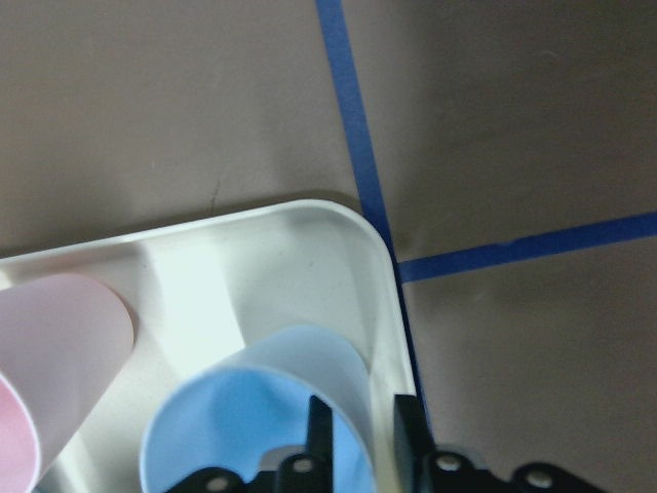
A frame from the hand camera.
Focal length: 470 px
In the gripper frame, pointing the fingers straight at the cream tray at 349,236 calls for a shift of 0.4 centimeters to the left and 5.7 centimeters up.
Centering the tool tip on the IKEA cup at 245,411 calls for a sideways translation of 4.8 centimeters to the left.
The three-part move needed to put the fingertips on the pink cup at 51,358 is 11.5 centimeters to the left, 1.6 centimeters up and 1.5 centimeters forward.
